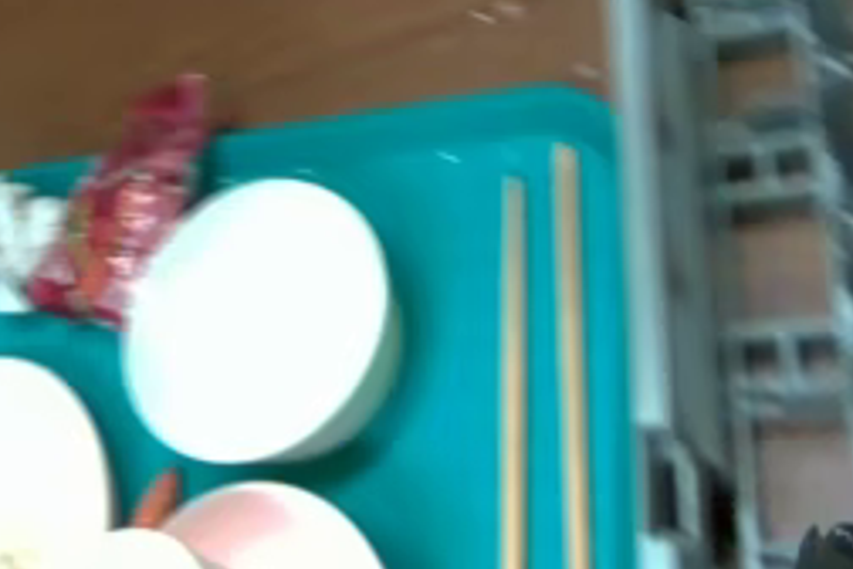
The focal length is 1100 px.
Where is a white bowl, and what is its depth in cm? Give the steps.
Location: (265, 333)
Edge pixels: (264, 181), (264, 458)
Size in the image = 458 - 181 = 277 px
Physical size ~ 11.6 cm
Distance = focal length * physical size / size in the image = 1100 * 11.6 / 277 = 46.1 cm
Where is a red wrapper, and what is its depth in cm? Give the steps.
Location: (137, 187)
Edge pixels: (67, 314), (197, 76)
Size in the image = sqrt((197 - 67)**2 + (314 - 76)**2) = 271 px
Physical size ~ 13.0 cm
Distance = focal length * physical size / size in the image = 1100 * 13.0 / 271 = 52.8 cm
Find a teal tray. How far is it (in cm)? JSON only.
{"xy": [424, 160], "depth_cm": 49.0}
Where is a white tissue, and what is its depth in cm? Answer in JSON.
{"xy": [1, 218], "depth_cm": 56.1}
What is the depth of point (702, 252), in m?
0.362
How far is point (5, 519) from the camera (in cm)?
50.8
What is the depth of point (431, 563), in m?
0.407
